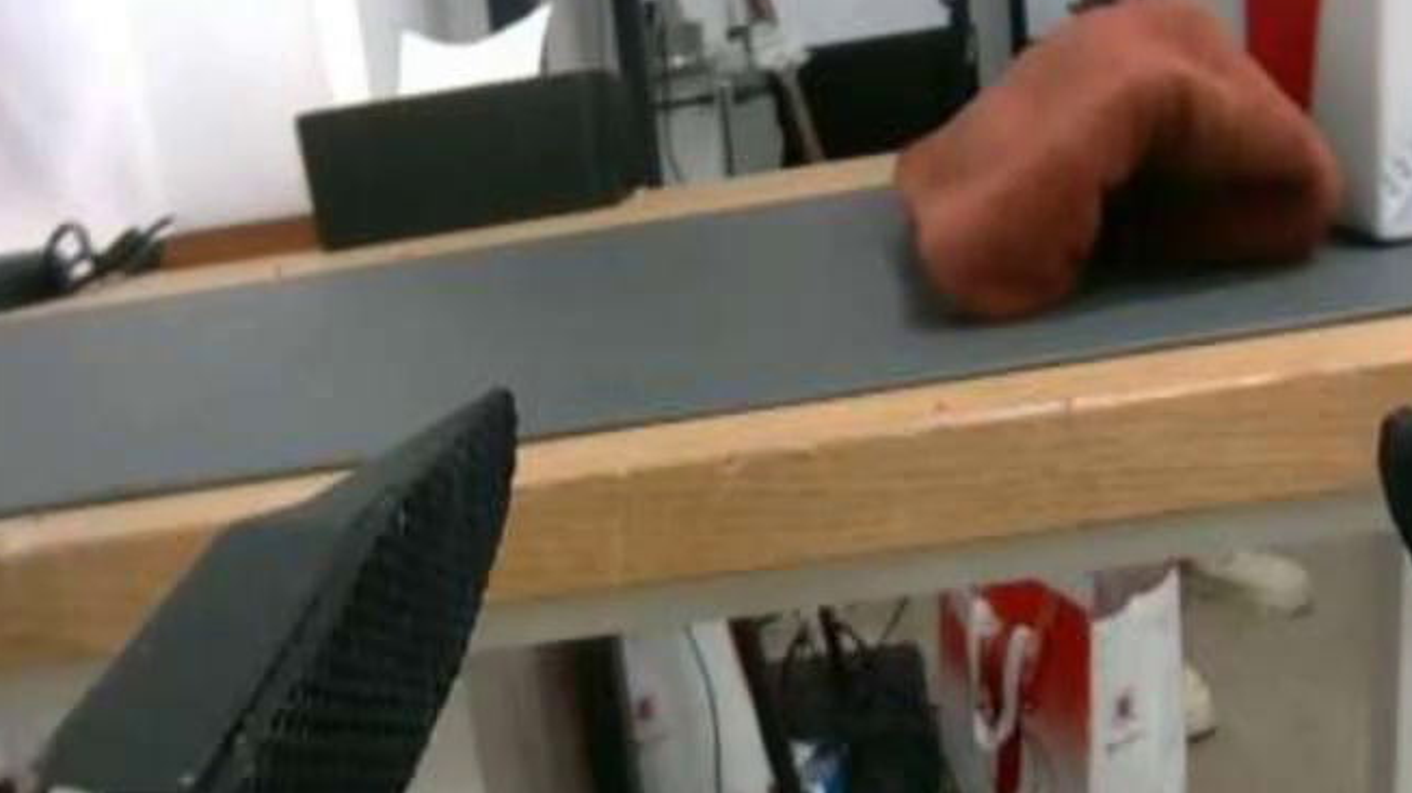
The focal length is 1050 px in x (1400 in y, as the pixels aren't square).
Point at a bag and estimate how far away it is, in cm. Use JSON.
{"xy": [1058, 675], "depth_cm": 129.5}
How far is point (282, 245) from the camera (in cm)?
84.7
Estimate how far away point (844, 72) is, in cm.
280.6
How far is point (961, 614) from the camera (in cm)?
143.7
